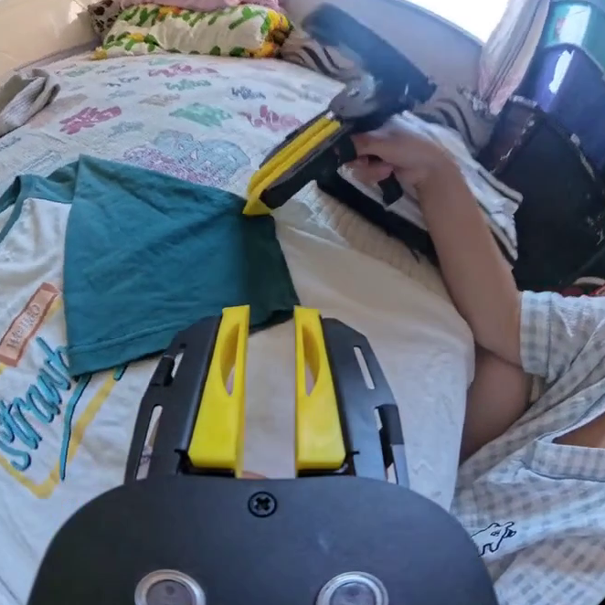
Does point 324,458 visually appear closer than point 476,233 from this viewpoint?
Yes

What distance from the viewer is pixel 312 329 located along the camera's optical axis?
0.347 feet

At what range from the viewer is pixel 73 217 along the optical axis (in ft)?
0.599

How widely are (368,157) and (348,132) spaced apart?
5.0 centimetres

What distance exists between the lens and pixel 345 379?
0.276 feet

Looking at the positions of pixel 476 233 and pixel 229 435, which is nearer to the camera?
pixel 229 435

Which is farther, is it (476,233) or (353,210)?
(353,210)

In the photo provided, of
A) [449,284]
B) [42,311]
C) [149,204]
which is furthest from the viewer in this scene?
[449,284]

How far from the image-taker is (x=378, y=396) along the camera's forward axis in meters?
0.080

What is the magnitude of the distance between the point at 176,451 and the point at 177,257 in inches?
7.32

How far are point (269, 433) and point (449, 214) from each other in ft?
0.923

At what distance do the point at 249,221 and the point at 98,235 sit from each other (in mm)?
152

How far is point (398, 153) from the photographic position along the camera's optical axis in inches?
8.49

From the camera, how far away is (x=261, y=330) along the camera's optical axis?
207 mm

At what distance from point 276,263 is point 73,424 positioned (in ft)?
0.712

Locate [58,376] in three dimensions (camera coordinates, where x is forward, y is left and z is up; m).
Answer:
(0.129, 0.178, -0.056)

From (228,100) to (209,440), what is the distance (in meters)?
0.595

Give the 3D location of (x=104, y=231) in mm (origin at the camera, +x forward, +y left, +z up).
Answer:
(189, 184, 68)

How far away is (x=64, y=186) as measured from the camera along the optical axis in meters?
0.202

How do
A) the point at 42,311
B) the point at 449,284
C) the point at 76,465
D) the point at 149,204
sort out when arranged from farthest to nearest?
the point at 449,284 > the point at 149,204 > the point at 42,311 > the point at 76,465

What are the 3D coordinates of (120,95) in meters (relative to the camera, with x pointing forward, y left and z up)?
(0.357, 0.386, 0.466)

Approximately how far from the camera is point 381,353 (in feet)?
0.754

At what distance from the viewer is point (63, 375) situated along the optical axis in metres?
0.131
